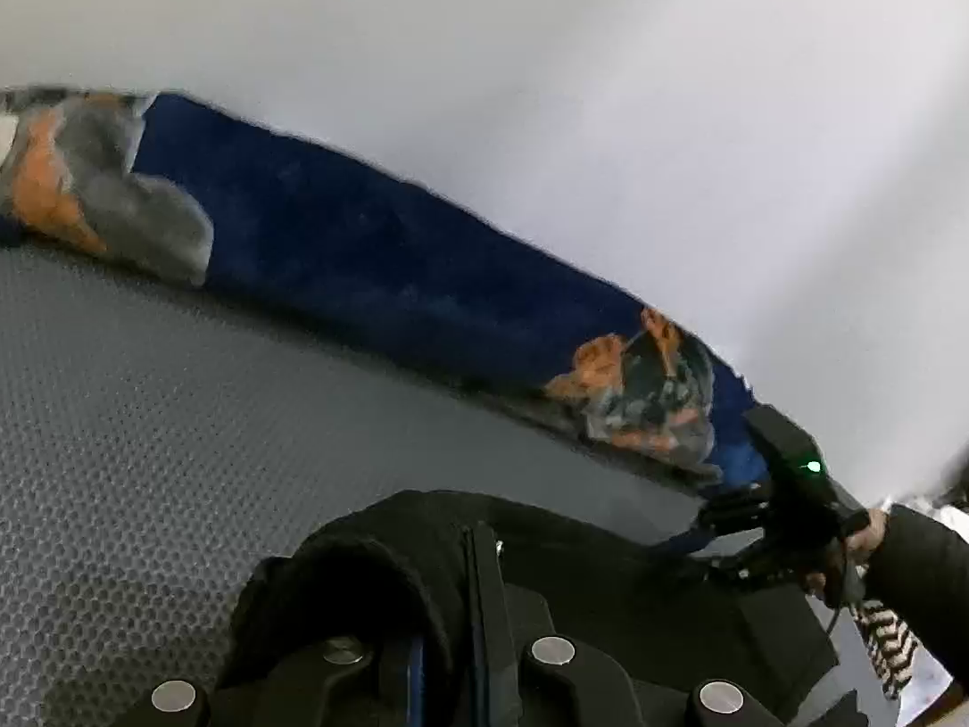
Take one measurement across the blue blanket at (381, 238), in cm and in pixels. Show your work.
Physical size ≈ 10.7 cm
Edges: (345, 340), (402, 179)
Apparent size = √((402 − 345)² + (340 − 179)²) = 171 px
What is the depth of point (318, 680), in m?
0.07
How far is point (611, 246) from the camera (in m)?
0.45
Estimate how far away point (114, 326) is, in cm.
25.5
